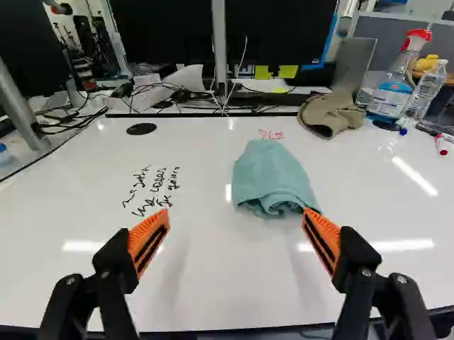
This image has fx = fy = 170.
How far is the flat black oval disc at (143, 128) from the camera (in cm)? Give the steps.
Real size ≈ 8.8 cm
Edges: (126, 128), (155, 128)
Size in the image = 155 − 126 = 29 px
Distance = focal length × real size / size in the image = 170 × 8.8 / 29 = 51.6 cm
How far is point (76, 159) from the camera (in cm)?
39.3
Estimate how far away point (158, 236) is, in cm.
16.0
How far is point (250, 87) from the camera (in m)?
0.94
